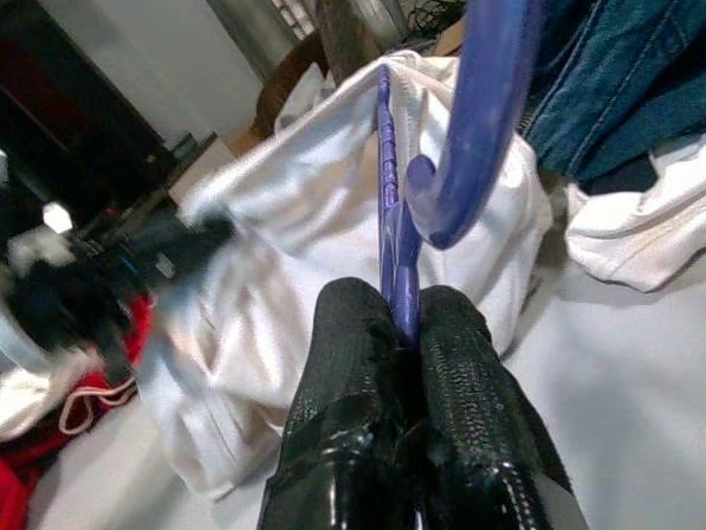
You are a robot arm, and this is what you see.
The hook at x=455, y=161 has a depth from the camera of 5.4 cm.
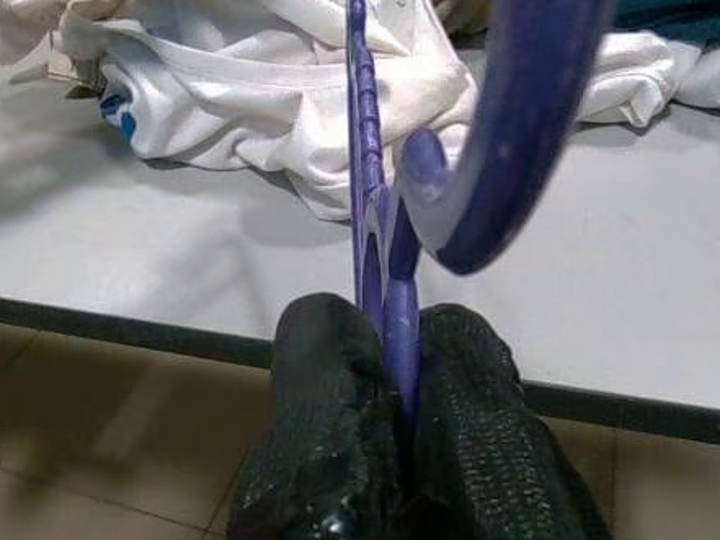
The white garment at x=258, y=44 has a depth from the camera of 31.8 cm.
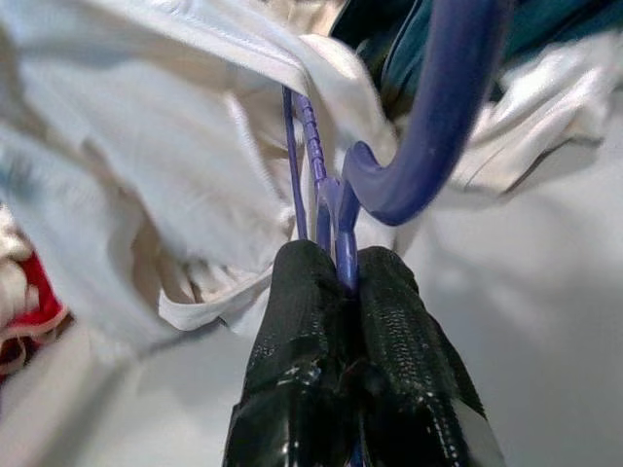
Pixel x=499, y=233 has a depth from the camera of 19.2 cm.
